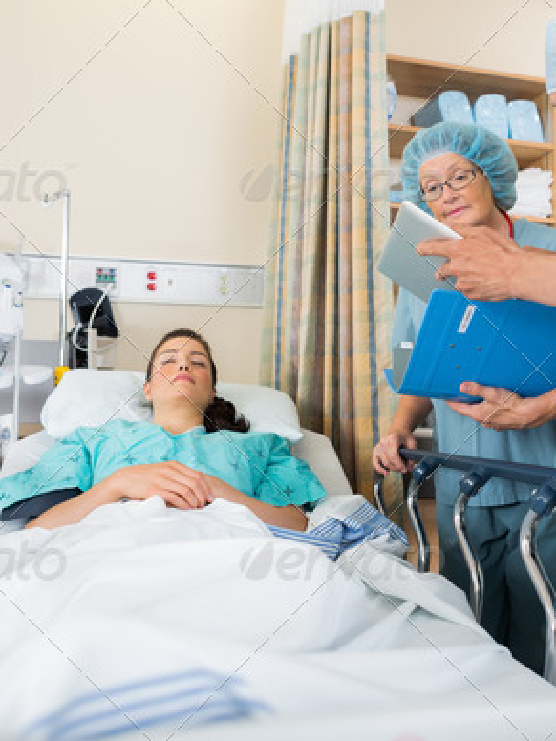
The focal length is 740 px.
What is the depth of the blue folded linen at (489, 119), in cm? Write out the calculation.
Edges: (500, 94), (500, 137)
Actual size ≈ 17.4 cm
Size in pixels = 137 - 94 = 43 px
Distance = focal length · actual size / size in pixels = 740 · 17.4 / 43 = 299.4 cm
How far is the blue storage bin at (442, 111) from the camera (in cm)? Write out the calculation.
Edges: (410, 118), (473, 113)
Actual size ≈ 24.8 cm
Size in pixels = √((473 - 410)² + (118 - 113)²) = 63 px
Distance = focal length · actual size / size in pixels = 740 · 24.8 / 63 = 291.3 cm
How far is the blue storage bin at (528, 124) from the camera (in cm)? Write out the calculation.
Edges: (526, 100), (526, 142)
Actual size ≈ 17.3 cm
Size in pixels = 142 - 100 = 42 px
Distance = focal length · actual size / size in pixels = 740 · 17.3 / 42 = 304.8 cm
